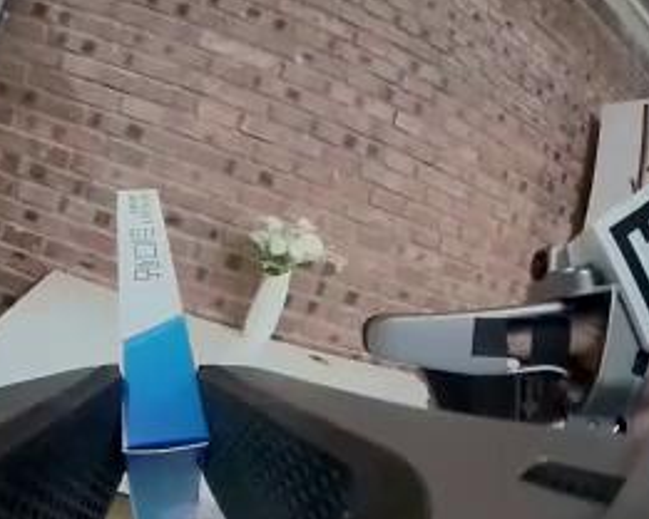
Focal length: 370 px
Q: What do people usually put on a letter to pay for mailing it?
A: A postage stamp.
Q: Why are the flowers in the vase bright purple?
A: They aren't purple; they're white.
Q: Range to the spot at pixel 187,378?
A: 11.4 cm.
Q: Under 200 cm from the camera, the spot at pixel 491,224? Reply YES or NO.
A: YES.
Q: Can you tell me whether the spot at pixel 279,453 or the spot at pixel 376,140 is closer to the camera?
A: The spot at pixel 279,453.
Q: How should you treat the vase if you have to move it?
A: Grip it gently and keep it upright.
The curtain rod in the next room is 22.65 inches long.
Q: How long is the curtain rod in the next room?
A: The curtain rod is 22.65 inches long.
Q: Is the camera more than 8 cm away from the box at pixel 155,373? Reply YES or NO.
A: YES.
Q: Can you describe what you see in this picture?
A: My gripper is holding a slim blue and white box in front of a brick-patterned wall, with flowers in a white vase on a white surface and another gripper-like device on the right.
